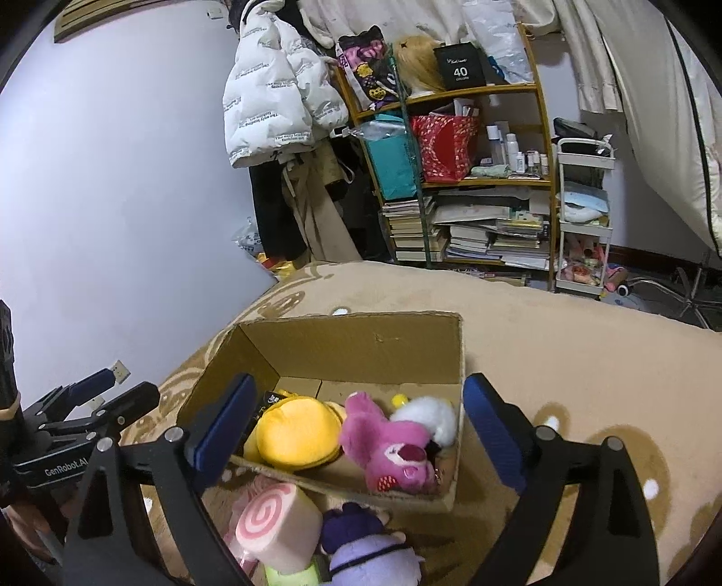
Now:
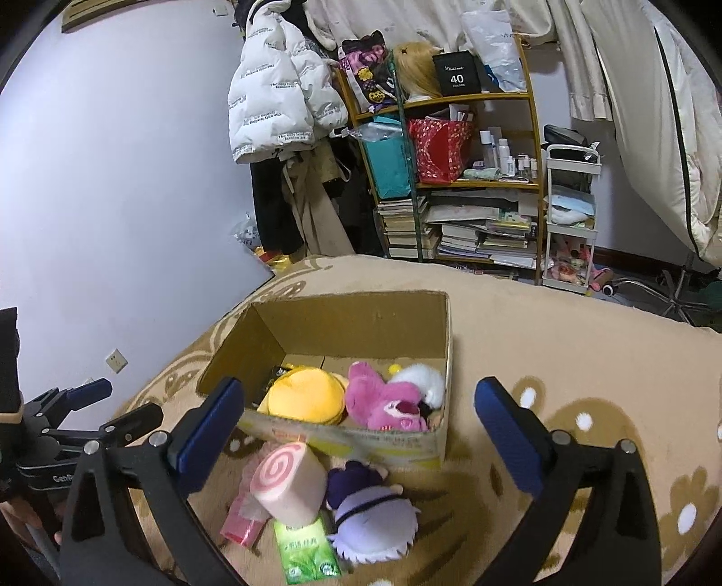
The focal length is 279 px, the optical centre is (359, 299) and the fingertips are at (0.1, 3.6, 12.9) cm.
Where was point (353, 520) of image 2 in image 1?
[348, 573]
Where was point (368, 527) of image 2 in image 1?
[365, 581]
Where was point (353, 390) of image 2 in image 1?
[350, 429]
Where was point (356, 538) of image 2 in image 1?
out of view
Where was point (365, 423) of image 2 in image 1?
[363, 467]
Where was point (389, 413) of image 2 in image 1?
[390, 459]
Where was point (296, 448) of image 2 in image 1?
[286, 491]
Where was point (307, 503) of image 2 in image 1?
[297, 552]
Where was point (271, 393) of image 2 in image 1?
[260, 427]
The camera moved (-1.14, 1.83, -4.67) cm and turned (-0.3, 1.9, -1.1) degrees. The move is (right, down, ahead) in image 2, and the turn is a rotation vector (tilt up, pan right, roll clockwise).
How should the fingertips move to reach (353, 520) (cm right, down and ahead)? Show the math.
In image 1: (348, 573)
Lens distortion: too large to triangulate
Depth: about 17.5 cm
Right of the camera: about -0.5 cm
Down from the camera: about 18.1 cm
From the fingertips = (right, down, depth) - fingertips = (-0.5, 18.1, 17.5) - (0.1, 3.6, 12.9) = (-0.6, 14.5, 4.6) cm
Would the fingertips close on that exact spot? no
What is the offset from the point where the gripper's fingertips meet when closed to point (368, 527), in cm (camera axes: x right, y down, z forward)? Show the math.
In image 1: (365, 581)
Lens distortion: too large to triangulate
Depth: about 16.8 cm
Right of the camera: about 0.7 cm
Down from the camera: about 18.3 cm
From the fingertips = (right, down, depth) - fingertips = (0.7, 18.3, 16.8) - (0.1, 3.6, 12.9) = (0.6, 14.7, 3.9) cm
Would the fingertips close on that exact spot? no
